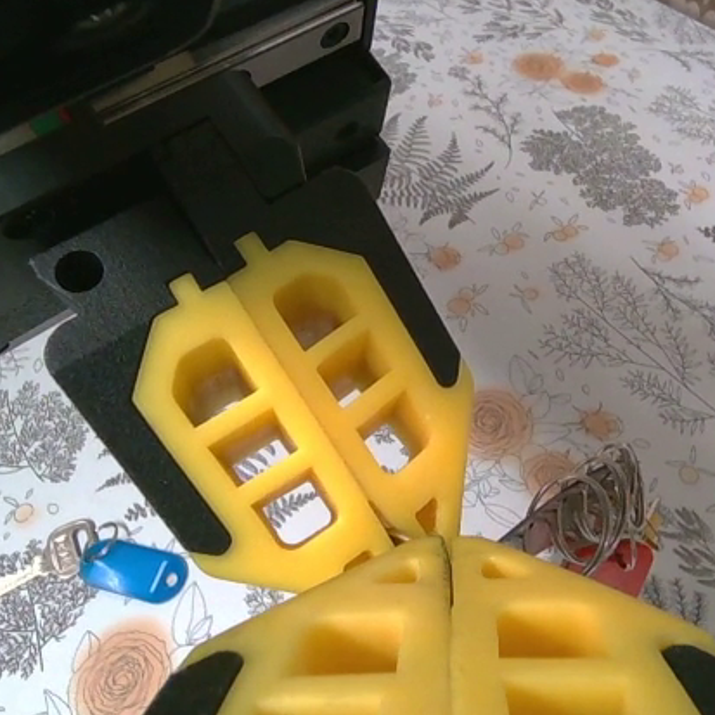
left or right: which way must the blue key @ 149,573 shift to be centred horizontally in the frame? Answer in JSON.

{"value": "right"}

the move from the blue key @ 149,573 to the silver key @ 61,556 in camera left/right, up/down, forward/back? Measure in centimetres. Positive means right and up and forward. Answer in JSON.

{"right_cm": -4.4, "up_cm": 0.4, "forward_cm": 0.9}

